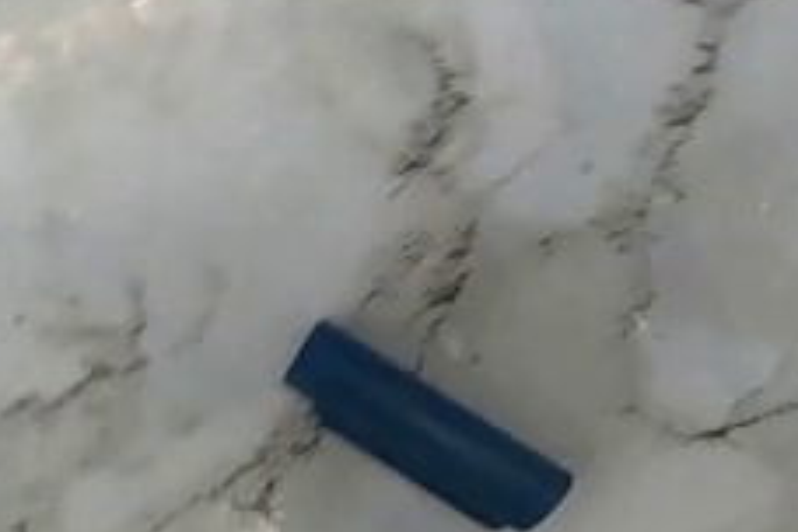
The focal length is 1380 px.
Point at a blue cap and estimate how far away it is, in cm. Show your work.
Position in the image: (428, 425)
Endpoints: (295, 354), (551, 513)
Size in the image = sqrt((551 - 295)^2 + (513 - 354)^2) = 301 px
True size: about 4.2 cm
Distance from the camera = focal length * true size / size in the image = 1380 * 4.2 / 301 = 19.3 cm
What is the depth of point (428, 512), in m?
0.204
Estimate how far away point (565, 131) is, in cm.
18.5
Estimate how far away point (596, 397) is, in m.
0.198
